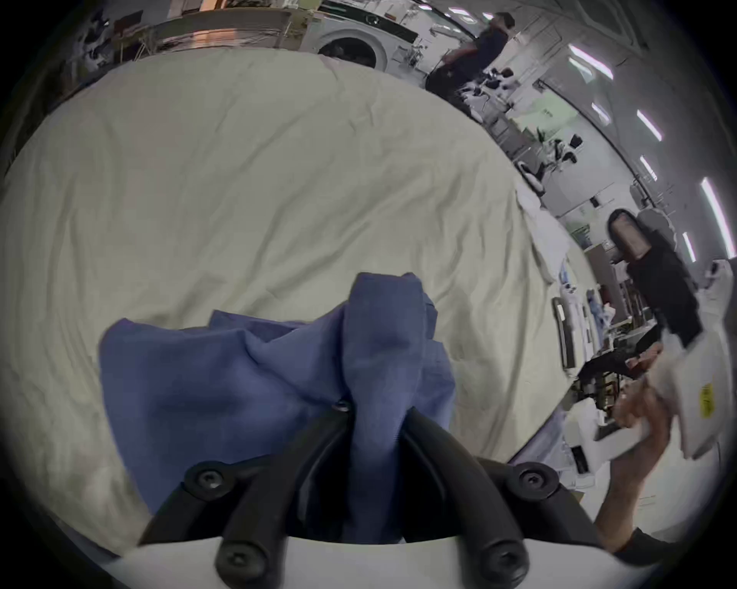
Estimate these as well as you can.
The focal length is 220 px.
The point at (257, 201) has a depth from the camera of 16.4 centimeters.
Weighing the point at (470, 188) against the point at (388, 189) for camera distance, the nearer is the point at (388, 189).
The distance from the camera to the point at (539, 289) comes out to 34.9 centimeters.
